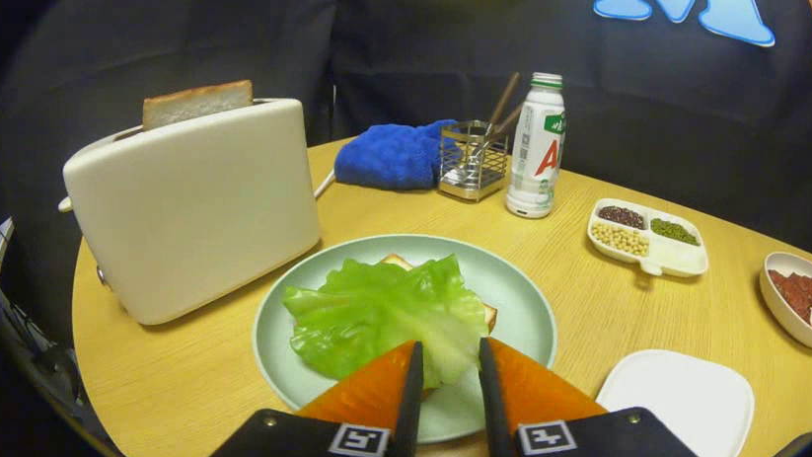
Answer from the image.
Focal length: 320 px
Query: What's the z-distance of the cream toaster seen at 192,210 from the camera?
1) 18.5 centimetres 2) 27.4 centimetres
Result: 1) 18.5 centimetres
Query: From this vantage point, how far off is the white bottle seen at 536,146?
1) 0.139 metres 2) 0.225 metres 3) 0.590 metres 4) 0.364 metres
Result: 4) 0.364 metres
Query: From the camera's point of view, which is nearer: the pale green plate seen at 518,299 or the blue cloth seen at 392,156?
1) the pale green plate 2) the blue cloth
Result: 1) the pale green plate
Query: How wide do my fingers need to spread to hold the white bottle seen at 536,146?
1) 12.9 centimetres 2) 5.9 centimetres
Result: 2) 5.9 centimetres
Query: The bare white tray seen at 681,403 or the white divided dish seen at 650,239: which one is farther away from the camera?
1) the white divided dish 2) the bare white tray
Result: 1) the white divided dish
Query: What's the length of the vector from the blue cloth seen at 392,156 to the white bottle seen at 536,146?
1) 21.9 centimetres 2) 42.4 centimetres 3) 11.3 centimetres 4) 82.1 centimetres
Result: 1) 21.9 centimetres
